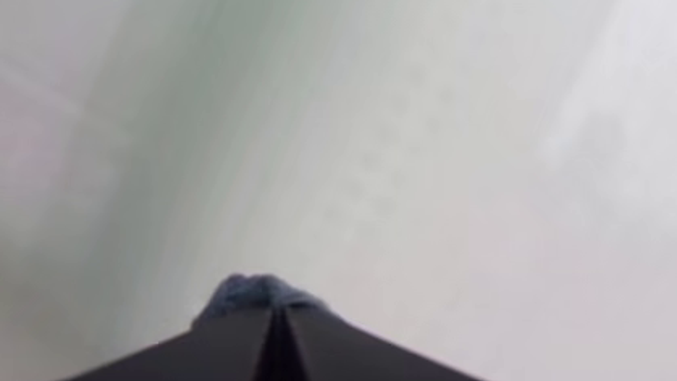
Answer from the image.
### Tell me the distance from the viewpoint to point (325, 226). I need it in metres. Reply in plain English.
0.49 m, roughly.

### How much is the distance from point (448, 196) to point (624, 128)? I need it in metres. Reply in plain English.
roughly 0.18 m

### What is the depth value of point (601, 141)? I need it in metres. Reply in plain English.
0.46 m or so.

### Depth of point (624, 128) from the viewer? I need it in metres. Reply in plain English.
Roughly 0.46 m.

### What's the range from the camera to point (388, 134)? I need it in metres. Reply in plain English.
I'd estimate 0.46 m.

